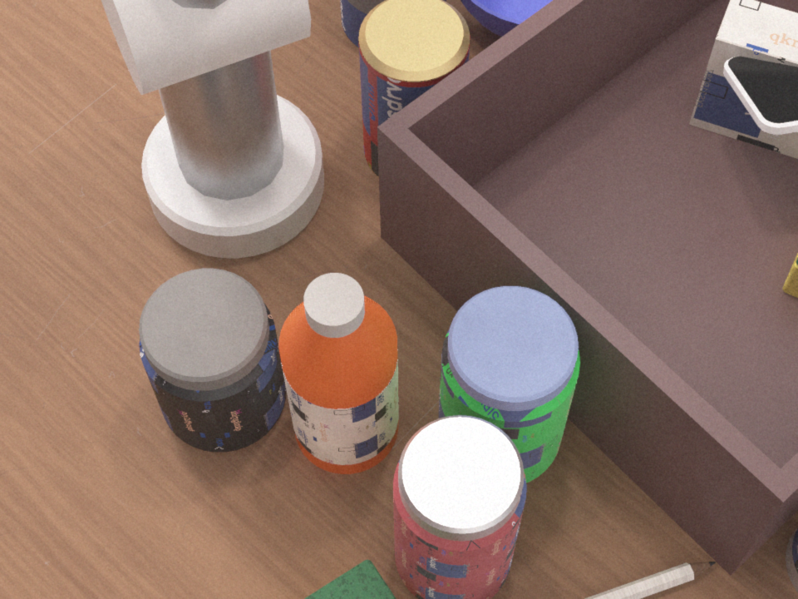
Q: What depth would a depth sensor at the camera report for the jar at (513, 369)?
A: roughly 680 millimetres
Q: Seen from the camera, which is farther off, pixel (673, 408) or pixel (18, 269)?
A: pixel (18, 269)
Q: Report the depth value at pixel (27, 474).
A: roughly 784 millimetres
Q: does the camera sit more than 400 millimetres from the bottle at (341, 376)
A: yes
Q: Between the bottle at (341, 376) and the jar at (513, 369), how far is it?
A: roughly 88 millimetres
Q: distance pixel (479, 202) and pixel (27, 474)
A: roughly 310 millimetres
